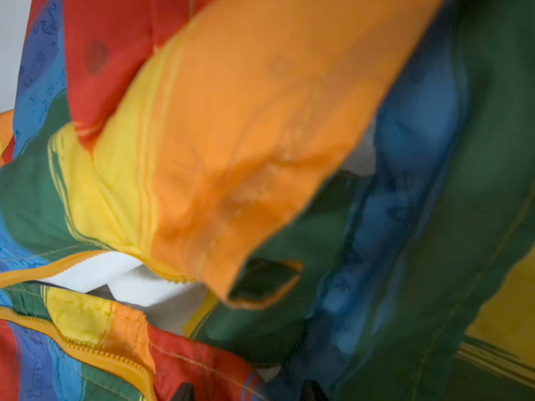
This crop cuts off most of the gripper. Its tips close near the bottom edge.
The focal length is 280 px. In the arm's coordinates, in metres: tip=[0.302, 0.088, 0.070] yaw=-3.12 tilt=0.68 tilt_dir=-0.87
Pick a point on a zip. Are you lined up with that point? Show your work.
Zip: pixel (101, 359)
Going straight down, the gripper lands at: (243, 398)
Offset right in the image: about -0.095 m
Offset up in the image: about -0.008 m, after correcting for the viewing angle (in raw pixels, the point is above the landing spot)
Image right, in the arm's axes = (cos(yaw), sin(yaw)) = (cos(-3.12), sin(-3.12)) = (-1.000, -0.022)
Image up, in the arm's axes = (-sin(yaw), cos(yaw)) = (0.022, -1.000)
Move = offset right * image right + offset up * image up = -0.095 * (-1.000, -0.022) + (-0.008) * (0.022, -1.000) = (0.095, 0.010) m
New position = tip + move = (0.302, 0.088) + (0.095, 0.010) = (0.397, 0.098) m
Distance to move = sqrt(0.095^2 + 0.010^2) = 0.096 m
Lined up (within 0.02 m)? 0.096 >= 0.02, so no
